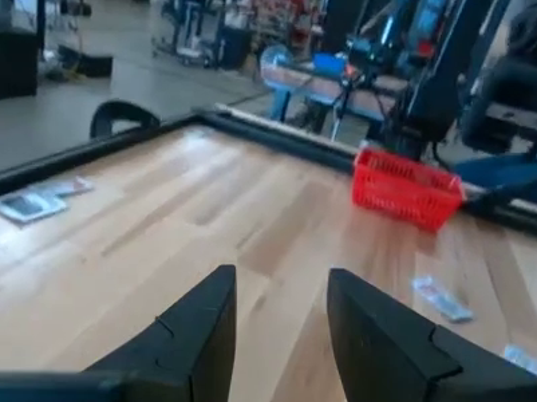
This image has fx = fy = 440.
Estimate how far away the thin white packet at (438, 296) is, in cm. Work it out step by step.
Actual span ≈ 6.6 cm
Edges: (416, 277), (465, 321)
Span in pixels = √((465 - 416)² + (321 - 277)²) = 66 px
Depth = focal length × actual span / span in pixels = 440 × 6.6 / 66 = 44.0 cm
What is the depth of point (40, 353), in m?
0.28
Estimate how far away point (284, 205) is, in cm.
56.2
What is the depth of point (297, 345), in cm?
33.7
